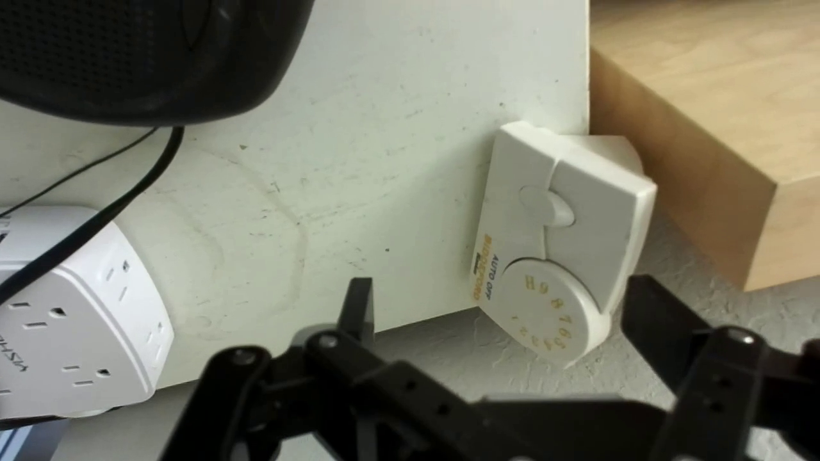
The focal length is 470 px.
Could you tell me the width of the white Biddeford dial controller located at 566,243 (cm)?
7.7 cm
Estimate, in the real 3D scene, the distance from the headboard located at 756,109 to the nightstand located at 385,160. Use cm.
14.9 cm
How far from the camera would you say the white Biddeford dial controller located at 566,243 is (cm)?
20.2 cm
